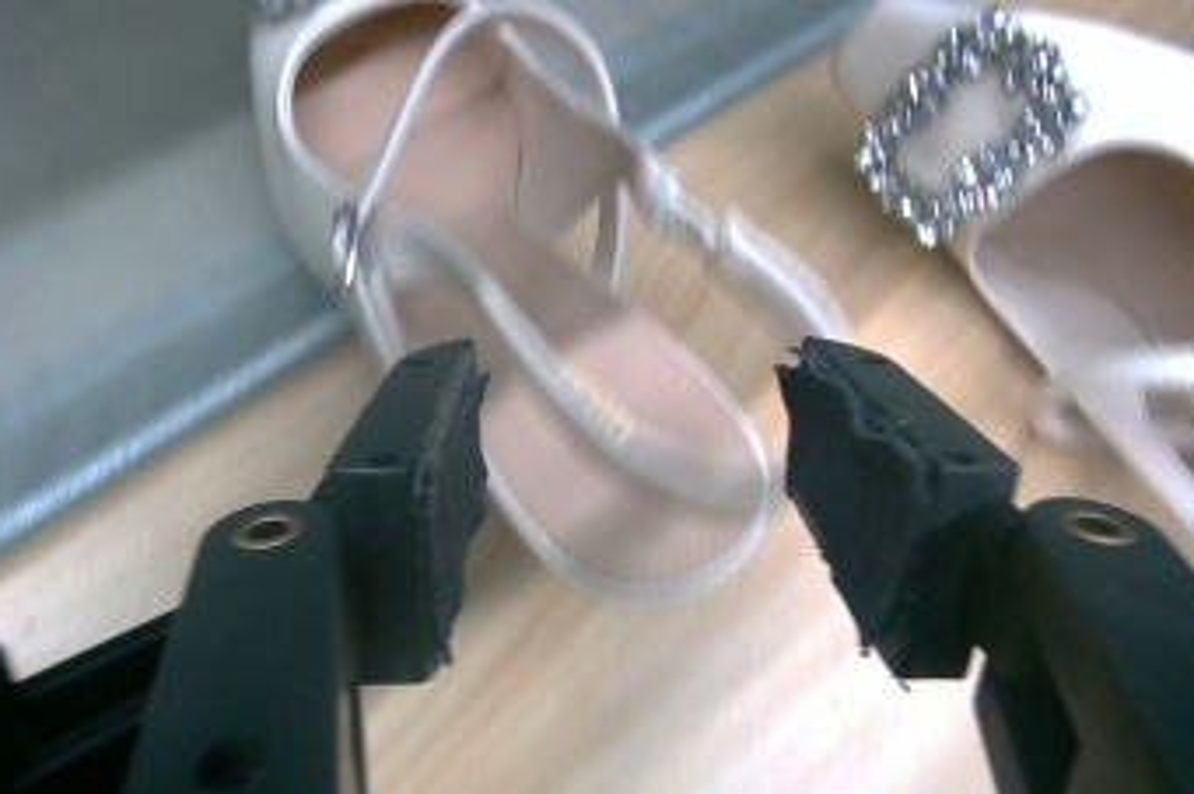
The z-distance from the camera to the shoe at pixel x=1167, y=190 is 209 mm.
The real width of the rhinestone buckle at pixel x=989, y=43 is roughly 41 mm.
